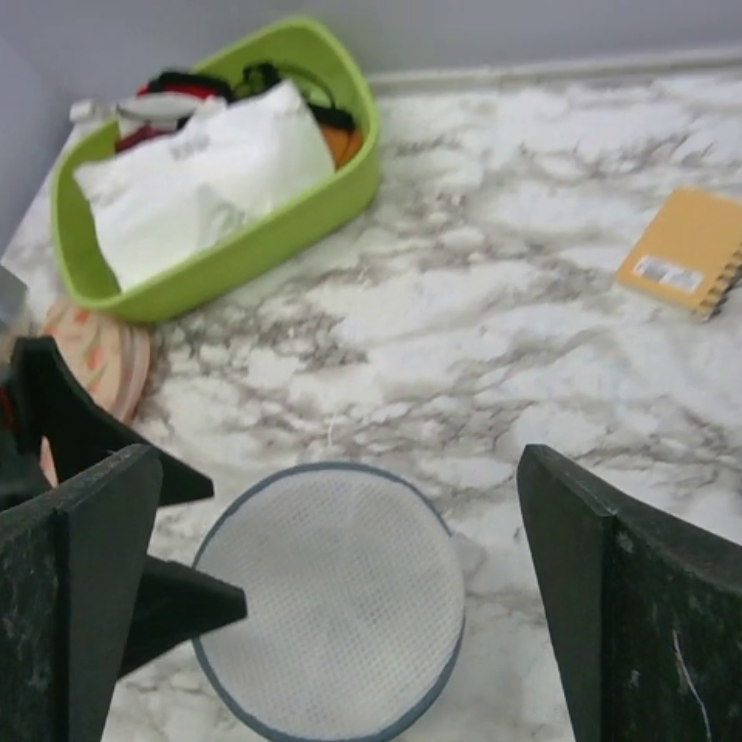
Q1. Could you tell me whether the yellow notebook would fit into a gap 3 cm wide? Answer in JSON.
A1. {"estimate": false}

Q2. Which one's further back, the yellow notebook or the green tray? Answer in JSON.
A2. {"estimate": "green tray"}

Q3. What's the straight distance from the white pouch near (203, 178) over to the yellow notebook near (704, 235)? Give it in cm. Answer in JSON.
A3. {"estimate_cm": 45.2}

